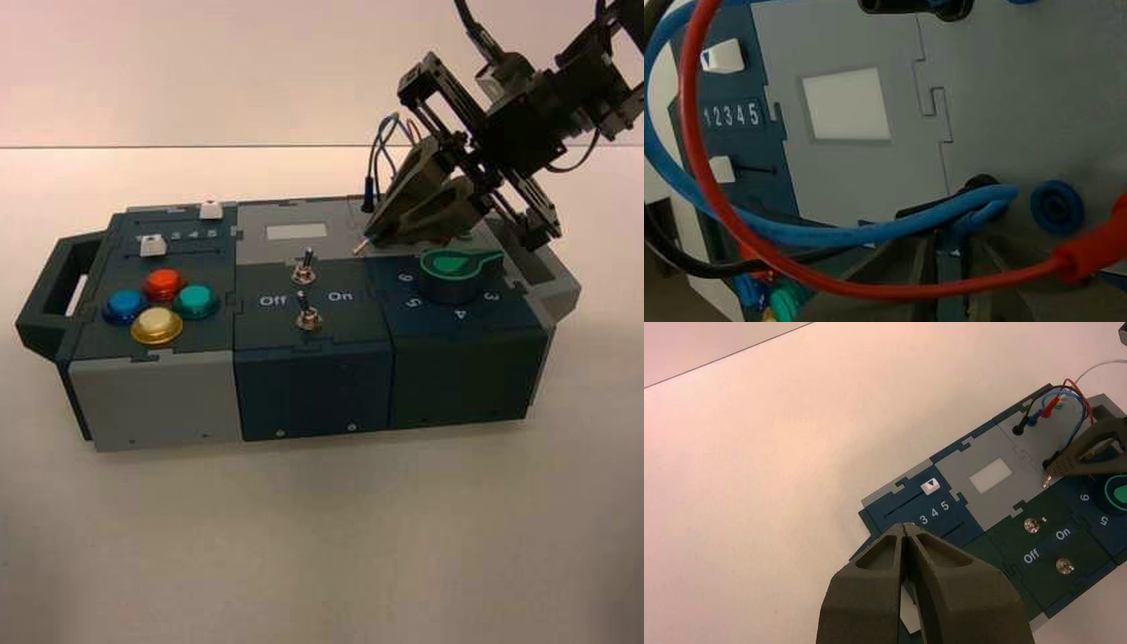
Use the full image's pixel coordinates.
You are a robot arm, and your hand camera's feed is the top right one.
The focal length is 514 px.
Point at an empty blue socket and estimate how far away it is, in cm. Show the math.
Position in the image: (1057, 207)
Edges: (1031, 207), (1084, 207)
Size in pixels = 1084 - 1031 = 53 px
Physical size ~ 1.4 cm
Distance from the camera = focal length * physical size / size in pixels = 514 * 1.4 / 53 = 13.6 cm
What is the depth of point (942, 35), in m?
0.143
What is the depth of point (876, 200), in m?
0.186
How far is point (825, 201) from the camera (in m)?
0.214
